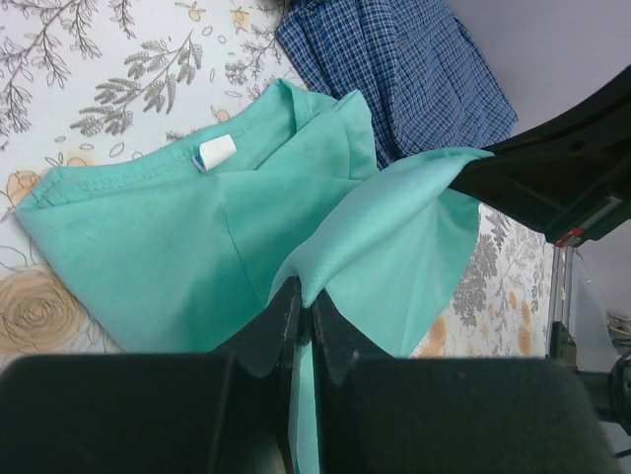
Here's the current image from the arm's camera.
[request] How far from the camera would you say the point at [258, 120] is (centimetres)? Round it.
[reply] Its depth is about 28 centimetres.
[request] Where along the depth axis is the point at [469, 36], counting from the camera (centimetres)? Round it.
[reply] Around 51 centimetres.
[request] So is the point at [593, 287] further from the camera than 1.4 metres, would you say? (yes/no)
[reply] no
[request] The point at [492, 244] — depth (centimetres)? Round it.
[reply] 49 centimetres, roughly.
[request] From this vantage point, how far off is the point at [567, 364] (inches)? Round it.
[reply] Close to 22 inches.
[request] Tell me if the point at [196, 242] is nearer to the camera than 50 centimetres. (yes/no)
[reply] yes
